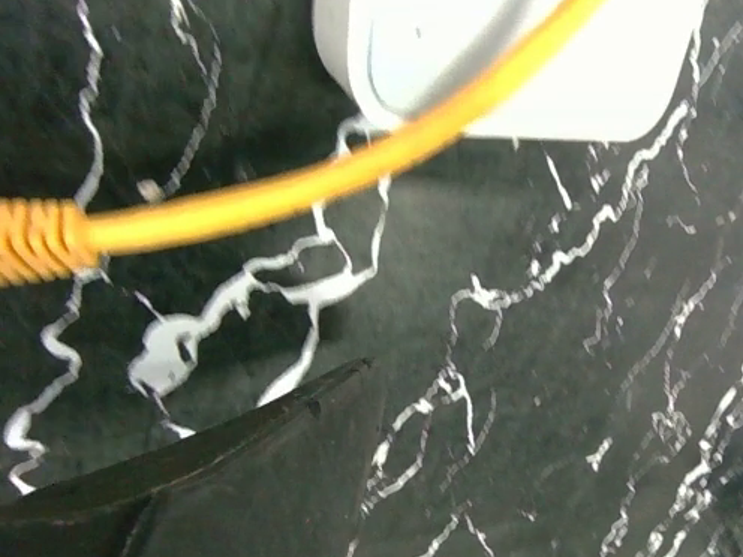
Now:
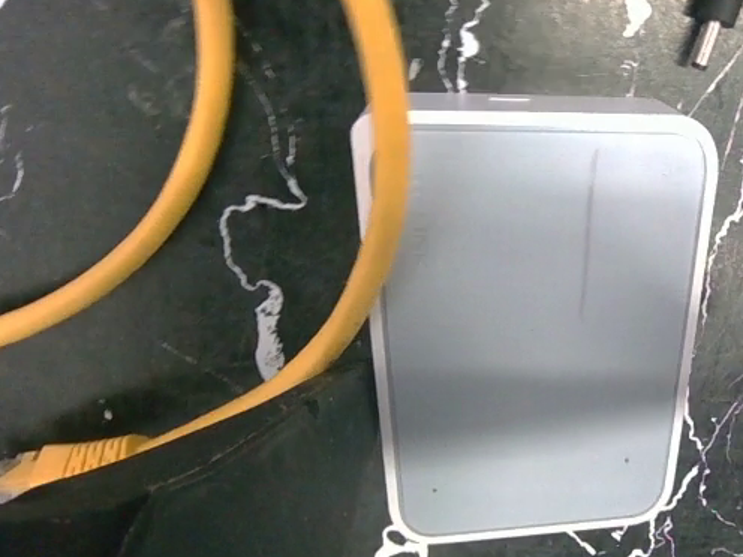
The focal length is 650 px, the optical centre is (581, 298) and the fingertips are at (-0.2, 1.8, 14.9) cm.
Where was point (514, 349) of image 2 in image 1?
out of view
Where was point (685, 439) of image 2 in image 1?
[687, 64]
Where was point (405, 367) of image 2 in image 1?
out of view
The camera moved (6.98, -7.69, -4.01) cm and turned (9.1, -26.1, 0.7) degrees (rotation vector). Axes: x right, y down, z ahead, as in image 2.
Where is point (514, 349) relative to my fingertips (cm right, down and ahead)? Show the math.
Match in image 1: out of view, so can't triangulate
Depth ≈ 13.6 cm
Right of the camera = (x - centre x) * depth / focal length = (514 - 581) * 13.6 / 650 = -1.4 cm
Down from the camera = (y - centre y) * depth / focal length = (349 - 298) * 13.6 / 650 = 1.1 cm
Offset = (right, down, depth) - fingertips = (-1.4, 1.1, 13.6) - (-0.2, 1.8, 14.9) = (-1.2, -0.7, -1.3) cm
Would the fingertips close on that exact spot? maybe
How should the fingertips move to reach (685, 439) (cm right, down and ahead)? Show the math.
Match in image 1: (687, 64)
Lens distortion: small
Corrected for the turn = (687, 64) rotated by (-9.1, 26.1, -0.7) degrees = (1025, 139)
Parallax in x = 1025 - 685 = 340 px
Pixels from centre = 1025 - 581 = 444 px
Depth = (focal length * move right - pixels from centre * move ahead) / parallax = (650 * 6.98 - 444 * (-4.01)) / 340 = (4537 - (-1780.44)) / 340 = 6317.44 / 340 = 18.6 cm
Right of the camera = (x - centre x) * depth / focal length = (685 - 581) * 18.6 / 650 = 3.0 cm
Down from the camera = (y - centre y) * depth / focal length = (439 - 298) * 18.6 / 650 = 4.0 cm
Offset = (right, down, depth) - fingertips = (3.0, 4.0, 18.6) - (-0.2, 1.8, 14.9) = (3.2, 2.2, 3.7) cm
Would the fingertips close on that exact spot? no
